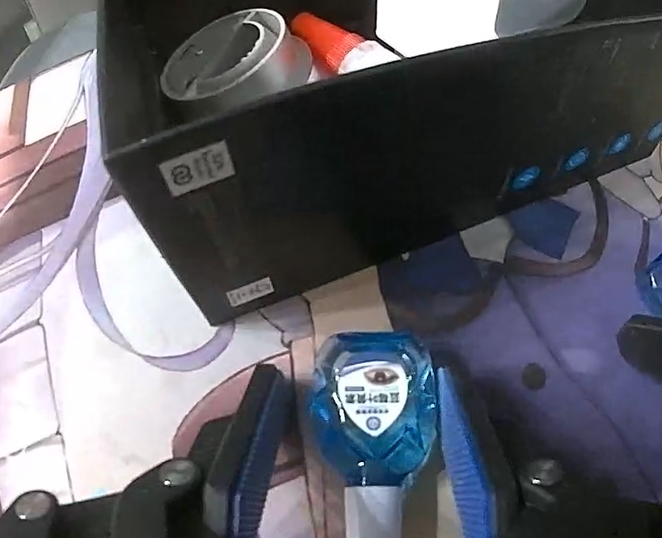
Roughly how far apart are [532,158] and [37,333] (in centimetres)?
16.1

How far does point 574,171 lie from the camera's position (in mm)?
146

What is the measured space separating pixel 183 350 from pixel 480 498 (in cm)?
9.3

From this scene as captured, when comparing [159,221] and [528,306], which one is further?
[528,306]

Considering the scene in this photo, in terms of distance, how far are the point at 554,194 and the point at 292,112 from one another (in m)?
0.109

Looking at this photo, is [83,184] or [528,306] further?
[83,184]

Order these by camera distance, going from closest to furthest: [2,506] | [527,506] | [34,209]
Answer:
1. [527,506]
2. [2,506]
3. [34,209]

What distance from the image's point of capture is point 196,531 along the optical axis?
70 mm

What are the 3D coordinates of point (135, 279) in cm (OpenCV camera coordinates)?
(-6.2, 0.4, 14.9)

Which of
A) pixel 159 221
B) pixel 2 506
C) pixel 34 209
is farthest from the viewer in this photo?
pixel 34 209

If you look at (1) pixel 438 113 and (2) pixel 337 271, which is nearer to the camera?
(1) pixel 438 113

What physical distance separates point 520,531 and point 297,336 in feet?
0.276

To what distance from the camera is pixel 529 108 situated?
106 mm

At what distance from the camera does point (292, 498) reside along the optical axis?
11.7cm

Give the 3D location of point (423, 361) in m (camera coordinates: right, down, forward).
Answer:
(0.022, 0.023, 0.118)

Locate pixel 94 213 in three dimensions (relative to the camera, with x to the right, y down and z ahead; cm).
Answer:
(-8.5, -1.9, 16.3)

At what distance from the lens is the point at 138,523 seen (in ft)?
0.216

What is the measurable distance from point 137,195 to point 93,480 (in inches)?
3.40

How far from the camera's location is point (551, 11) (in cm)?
12.8

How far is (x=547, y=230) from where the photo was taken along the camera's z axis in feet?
0.492

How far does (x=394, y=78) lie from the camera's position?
8.5 centimetres

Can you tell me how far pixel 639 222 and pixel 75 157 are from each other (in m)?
0.214

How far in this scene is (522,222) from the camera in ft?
0.498
